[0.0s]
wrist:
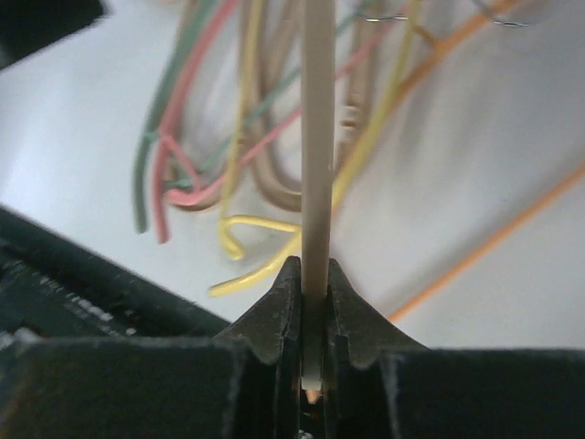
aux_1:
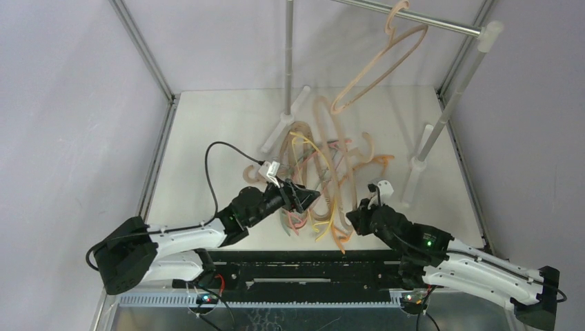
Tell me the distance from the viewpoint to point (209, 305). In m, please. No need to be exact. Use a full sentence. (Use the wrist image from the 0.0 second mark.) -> Point (209, 305) lies at roughly 0.30 metres from the camera.
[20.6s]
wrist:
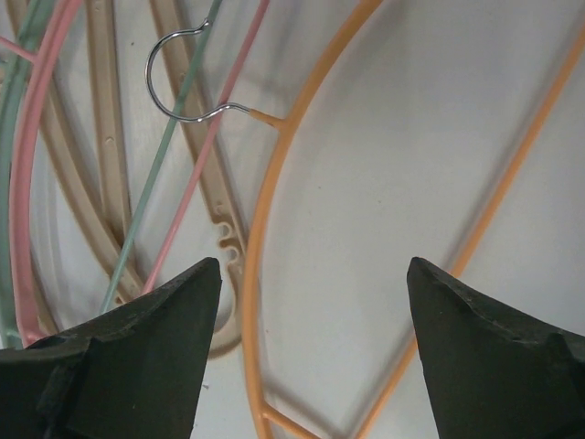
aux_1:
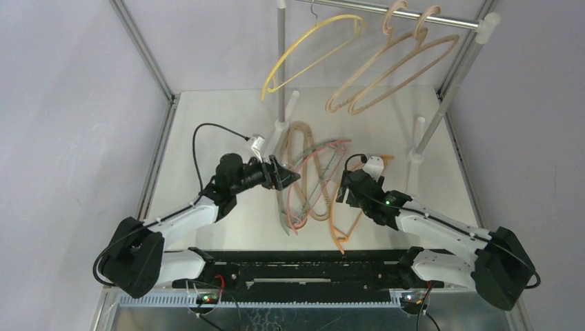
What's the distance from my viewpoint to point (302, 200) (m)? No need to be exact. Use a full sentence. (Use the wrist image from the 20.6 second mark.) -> The distance between the lens and point (302, 200) is 0.22 metres.
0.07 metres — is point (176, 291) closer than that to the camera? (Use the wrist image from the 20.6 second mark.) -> no
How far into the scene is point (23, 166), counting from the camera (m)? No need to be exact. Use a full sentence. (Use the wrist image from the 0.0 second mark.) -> As far as I can tell, point (23, 166) is 0.40 metres from the camera.
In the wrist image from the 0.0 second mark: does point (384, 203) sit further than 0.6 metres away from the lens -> no
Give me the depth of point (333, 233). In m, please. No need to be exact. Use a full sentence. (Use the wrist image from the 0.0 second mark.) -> The distance between the lens and point (333, 233) is 0.27 metres.
